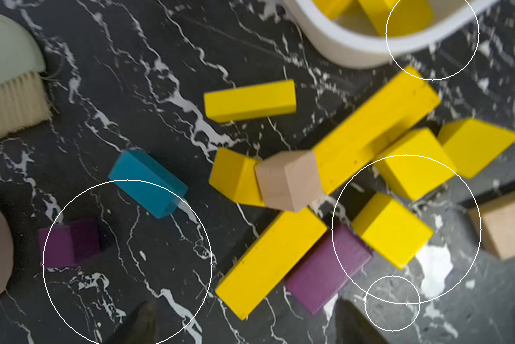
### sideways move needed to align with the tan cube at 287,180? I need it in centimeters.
Should be 2.4 cm right.

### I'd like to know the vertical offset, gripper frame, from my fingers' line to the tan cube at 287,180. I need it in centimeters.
1.0 cm up in the tool frame.

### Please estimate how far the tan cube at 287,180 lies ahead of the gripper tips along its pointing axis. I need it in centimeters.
Around 7.4 cm to go.

